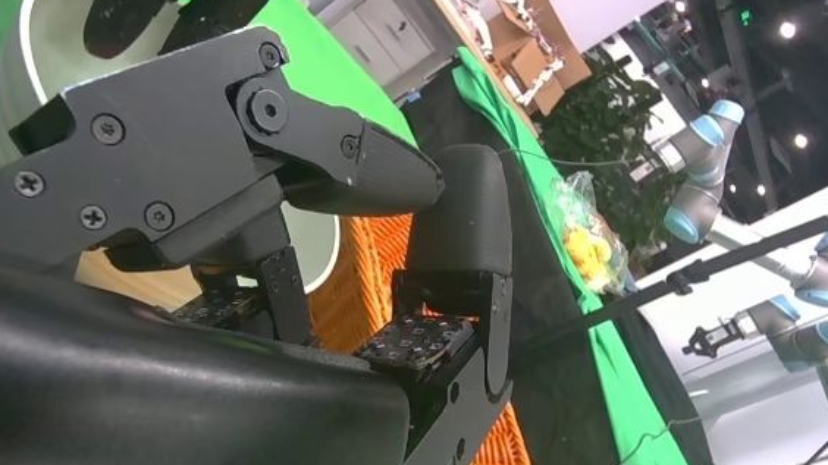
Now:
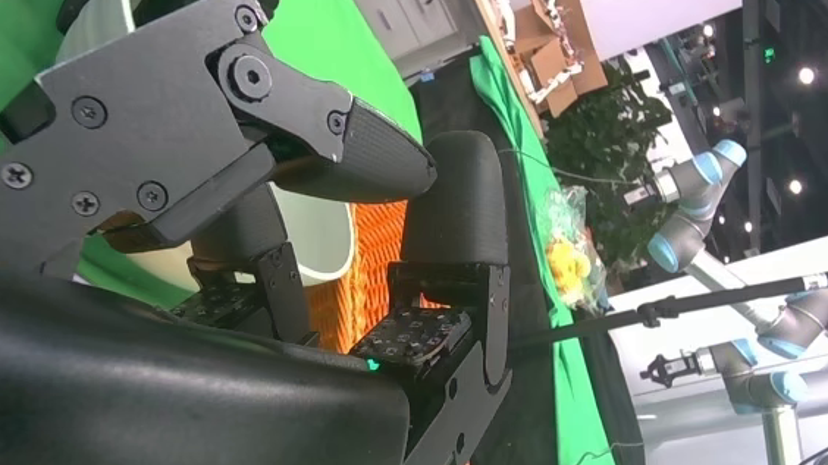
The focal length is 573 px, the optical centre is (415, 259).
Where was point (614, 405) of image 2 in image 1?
[662, 383]
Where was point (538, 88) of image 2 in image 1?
[524, 90]
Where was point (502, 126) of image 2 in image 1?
[496, 129]
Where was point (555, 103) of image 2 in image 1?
[544, 102]
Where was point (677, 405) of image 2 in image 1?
[727, 375]
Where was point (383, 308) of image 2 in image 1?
hidden
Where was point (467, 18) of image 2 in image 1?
[442, 36]
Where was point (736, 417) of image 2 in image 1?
[790, 376]
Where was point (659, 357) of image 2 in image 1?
[699, 329]
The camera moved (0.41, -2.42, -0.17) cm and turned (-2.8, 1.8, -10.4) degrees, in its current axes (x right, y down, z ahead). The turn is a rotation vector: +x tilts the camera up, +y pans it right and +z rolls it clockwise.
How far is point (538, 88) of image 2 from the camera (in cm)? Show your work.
Same point in image 1: (524, 90)
Lens distortion: small
Corrected for the turn = (524, 90) rotated by (2.8, -1.8, 10.4) degrees = (538, 82)
Shift in y = 82 − 88 = -6 px, too small to triangulate
Estimated depth ≈ 239.9 cm
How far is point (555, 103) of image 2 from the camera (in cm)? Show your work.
Same point in image 1: (544, 102)
Lens distortion: small
Corrected for the turn = (544, 102) rotated by (2.8, -1.8, 10.4) degrees = (556, 97)
Shift in y = 97 − 103 = -6 px, too small to triangulate
Estimated depth ≈ 249.2 cm
